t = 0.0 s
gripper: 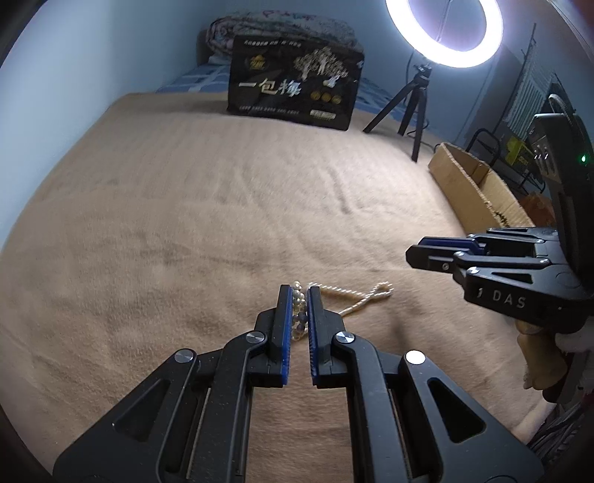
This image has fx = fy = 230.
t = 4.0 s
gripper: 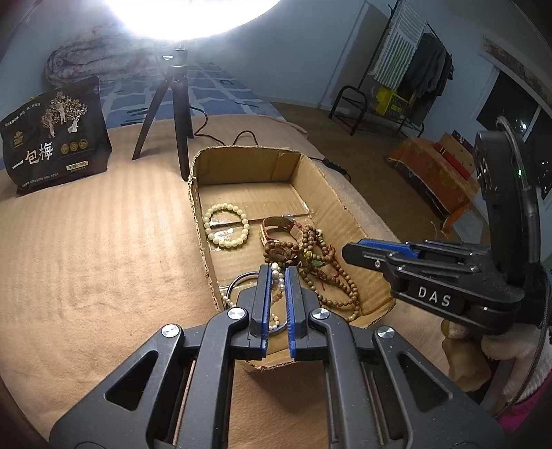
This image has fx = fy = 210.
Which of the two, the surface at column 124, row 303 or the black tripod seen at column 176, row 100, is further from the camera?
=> the black tripod seen at column 176, row 100
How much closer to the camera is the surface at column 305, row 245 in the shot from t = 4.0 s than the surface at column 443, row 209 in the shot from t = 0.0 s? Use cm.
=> 4.9 cm
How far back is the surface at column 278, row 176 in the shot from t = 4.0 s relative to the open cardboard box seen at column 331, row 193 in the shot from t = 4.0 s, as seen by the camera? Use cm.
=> about 6.3 cm
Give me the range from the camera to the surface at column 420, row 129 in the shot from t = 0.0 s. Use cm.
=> about 37.6 cm
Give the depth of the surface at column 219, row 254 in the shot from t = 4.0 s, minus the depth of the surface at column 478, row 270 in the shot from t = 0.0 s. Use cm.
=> 13.8 cm
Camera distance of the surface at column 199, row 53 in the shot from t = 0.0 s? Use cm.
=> about 74.7 cm
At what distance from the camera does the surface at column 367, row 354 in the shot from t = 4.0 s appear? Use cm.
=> about 6.1 cm
